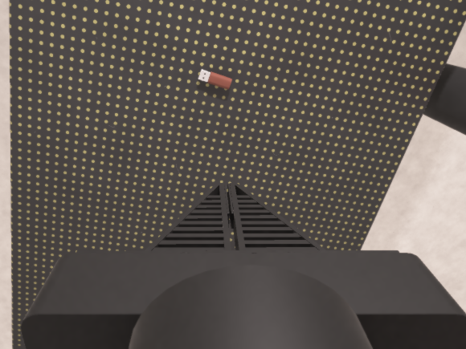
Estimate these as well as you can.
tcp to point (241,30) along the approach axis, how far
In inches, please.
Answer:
roughly 11.5 inches
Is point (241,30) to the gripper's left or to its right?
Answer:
right
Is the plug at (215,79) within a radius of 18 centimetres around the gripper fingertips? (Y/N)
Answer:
N
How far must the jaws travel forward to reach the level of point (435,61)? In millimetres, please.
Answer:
roughly 307 millimetres
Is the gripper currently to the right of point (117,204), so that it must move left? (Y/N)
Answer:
Y
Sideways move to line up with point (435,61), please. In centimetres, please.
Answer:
27.7 centimetres right
